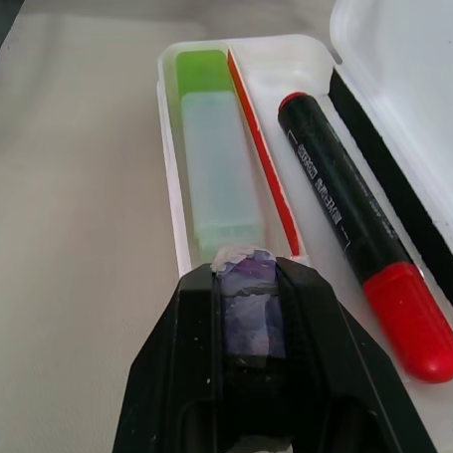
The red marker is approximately 0.018 m in width.
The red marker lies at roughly 0.114 m from the camera.
